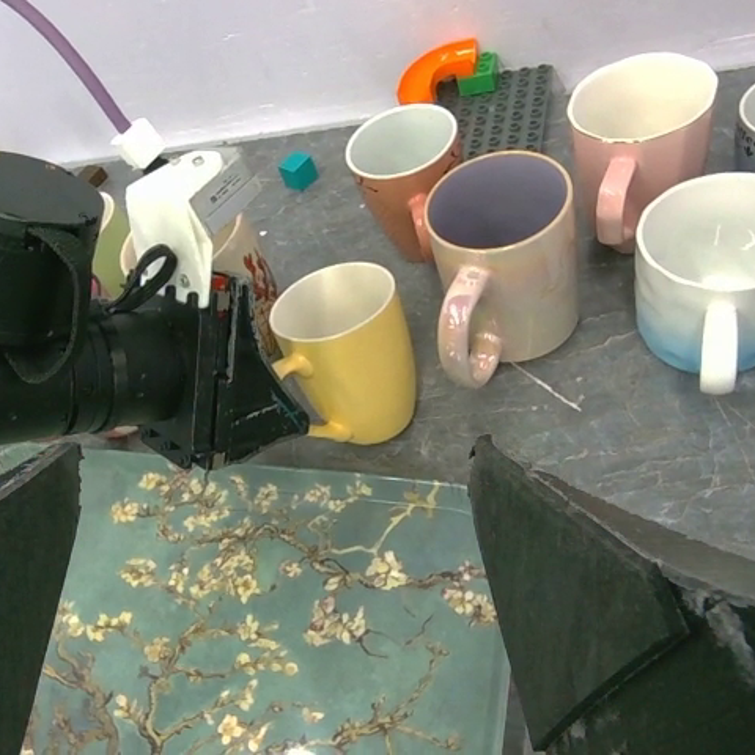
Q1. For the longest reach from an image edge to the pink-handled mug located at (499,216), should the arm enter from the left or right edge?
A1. left

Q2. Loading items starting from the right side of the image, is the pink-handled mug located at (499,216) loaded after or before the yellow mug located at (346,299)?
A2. before

